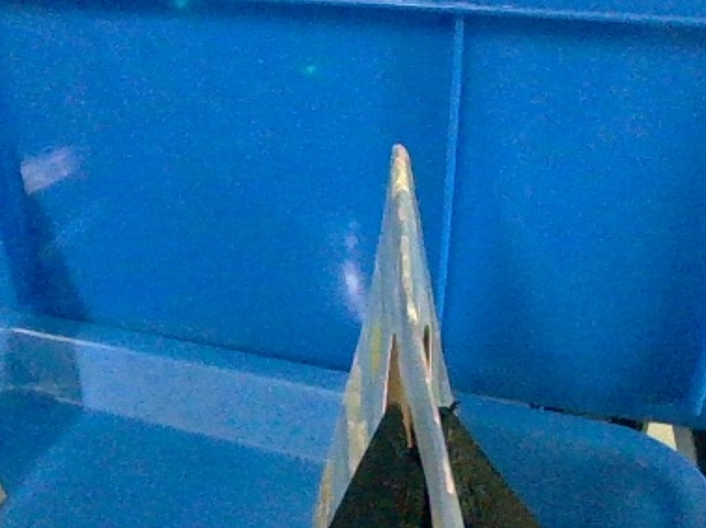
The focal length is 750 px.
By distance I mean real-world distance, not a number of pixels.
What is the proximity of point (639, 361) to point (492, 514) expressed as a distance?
0.225 metres

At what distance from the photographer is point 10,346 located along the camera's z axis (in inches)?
13.35

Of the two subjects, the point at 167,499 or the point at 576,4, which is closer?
the point at 576,4

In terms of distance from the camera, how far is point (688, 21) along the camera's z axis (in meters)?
0.215

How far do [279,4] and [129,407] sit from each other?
18.2 cm

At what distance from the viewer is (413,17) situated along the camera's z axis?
0.235 m

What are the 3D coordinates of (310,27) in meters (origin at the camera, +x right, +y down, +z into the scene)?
(-0.014, -0.078, 0.245)

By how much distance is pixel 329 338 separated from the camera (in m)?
0.308

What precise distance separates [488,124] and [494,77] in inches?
0.62

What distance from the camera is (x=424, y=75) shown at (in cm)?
24.4

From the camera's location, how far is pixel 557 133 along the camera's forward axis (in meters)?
0.244

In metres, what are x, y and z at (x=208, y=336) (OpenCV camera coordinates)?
(-0.063, 0.032, 0.326)

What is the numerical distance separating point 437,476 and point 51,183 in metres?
0.268

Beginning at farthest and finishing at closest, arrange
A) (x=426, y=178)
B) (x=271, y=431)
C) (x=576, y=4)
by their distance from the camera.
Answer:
1. (x=271, y=431)
2. (x=426, y=178)
3. (x=576, y=4)

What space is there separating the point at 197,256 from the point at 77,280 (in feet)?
0.205

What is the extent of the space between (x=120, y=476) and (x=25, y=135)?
0.462 ft

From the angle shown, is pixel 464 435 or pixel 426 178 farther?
pixel 426 178

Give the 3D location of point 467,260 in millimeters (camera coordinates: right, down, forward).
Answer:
(42, -1, 273)

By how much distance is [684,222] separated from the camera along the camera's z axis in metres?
0.250

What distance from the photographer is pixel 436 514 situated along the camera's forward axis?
3.14 inches

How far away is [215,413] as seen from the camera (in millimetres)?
311

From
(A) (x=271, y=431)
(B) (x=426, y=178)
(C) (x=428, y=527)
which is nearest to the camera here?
(C) (x=428, y=527)

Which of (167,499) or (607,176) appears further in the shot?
(167,499)
